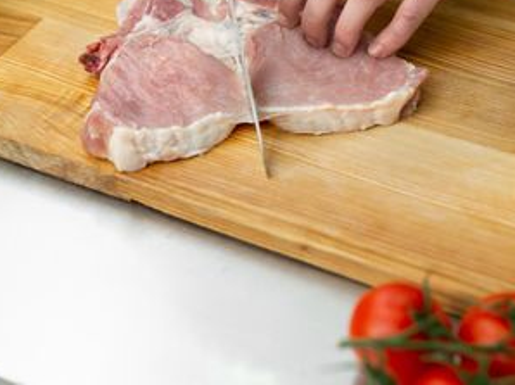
How far is the raw pork chop from where the picture was taken? Measure in mm.
=> around 1030 millimeters
